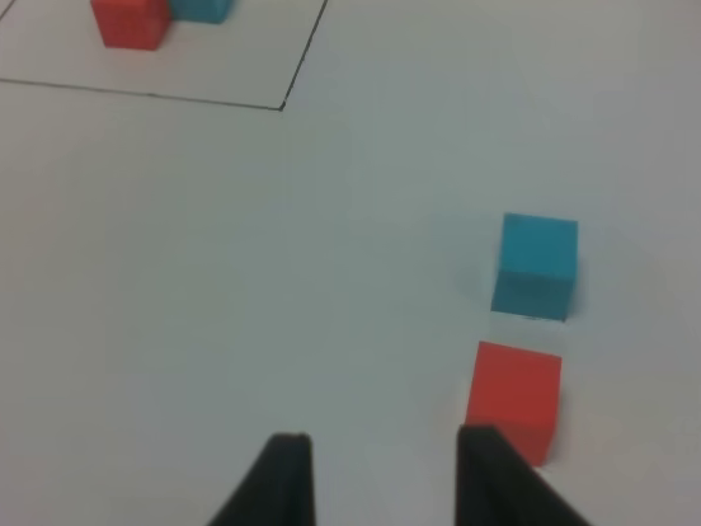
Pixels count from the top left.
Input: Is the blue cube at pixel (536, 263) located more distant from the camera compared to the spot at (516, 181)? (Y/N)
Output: N
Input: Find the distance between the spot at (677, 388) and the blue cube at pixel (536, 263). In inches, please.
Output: 3.7 in
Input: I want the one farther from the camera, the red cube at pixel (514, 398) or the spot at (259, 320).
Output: the spot at (259, 320)
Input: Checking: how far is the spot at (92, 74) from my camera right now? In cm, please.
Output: 56.7 cm
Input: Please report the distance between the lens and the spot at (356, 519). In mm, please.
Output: 354 mm
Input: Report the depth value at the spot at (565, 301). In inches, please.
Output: 16.2 in
